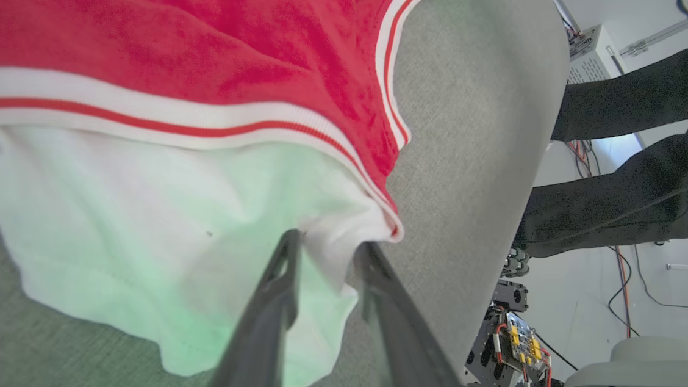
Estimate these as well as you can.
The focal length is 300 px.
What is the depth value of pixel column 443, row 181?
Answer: 24.4 cm
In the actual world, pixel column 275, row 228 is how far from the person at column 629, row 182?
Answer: 75.3 cm
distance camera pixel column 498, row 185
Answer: 29.8 cm
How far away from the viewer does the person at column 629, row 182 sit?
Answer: 59.7 cm
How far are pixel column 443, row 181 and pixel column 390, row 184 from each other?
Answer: 6.2 cm
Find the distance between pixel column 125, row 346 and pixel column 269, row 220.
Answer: 7.6 cm
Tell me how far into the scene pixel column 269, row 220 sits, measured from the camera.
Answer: 12.8 cm
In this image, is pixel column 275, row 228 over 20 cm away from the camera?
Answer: No
